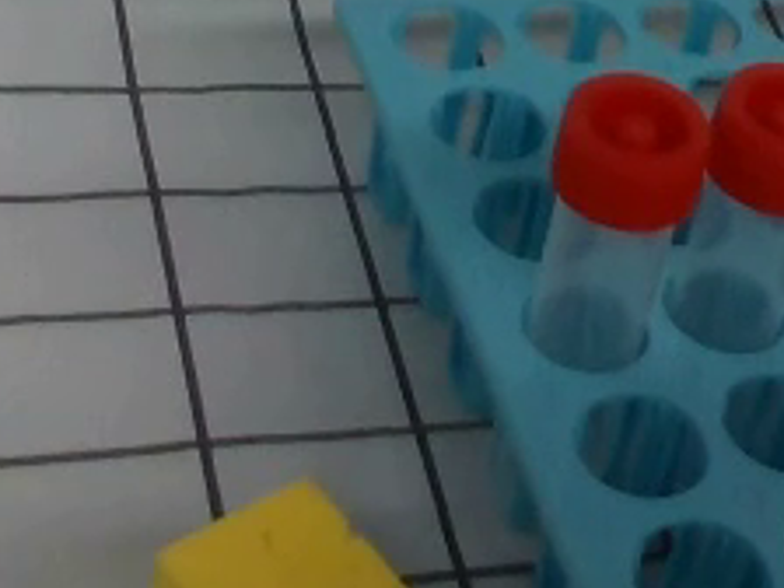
What's the actual width across the cap @ (x=631, y=134)? (in cm) Format: JSON

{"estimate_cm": 3.0}

What's the camera's distance to the cap @ (x=631, y=134)? (in cm) Format: JSON

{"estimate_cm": 42.8}

